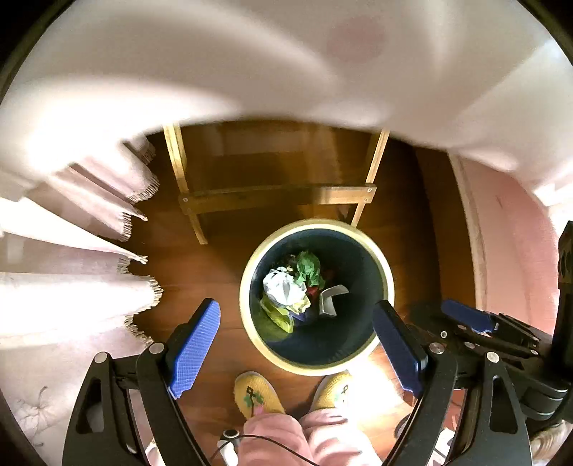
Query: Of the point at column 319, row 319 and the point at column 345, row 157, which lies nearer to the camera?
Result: the point at column 319, row 319
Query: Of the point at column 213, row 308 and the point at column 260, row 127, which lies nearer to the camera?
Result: the point at column 213, row 308
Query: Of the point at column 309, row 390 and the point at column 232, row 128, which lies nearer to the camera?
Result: the point at column 309, row 390
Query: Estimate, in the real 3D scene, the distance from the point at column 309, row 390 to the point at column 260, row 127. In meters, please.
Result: about 0.756 m
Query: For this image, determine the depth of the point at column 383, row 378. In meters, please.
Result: about 0.535 m
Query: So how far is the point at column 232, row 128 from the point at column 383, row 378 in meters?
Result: about 0.871 m
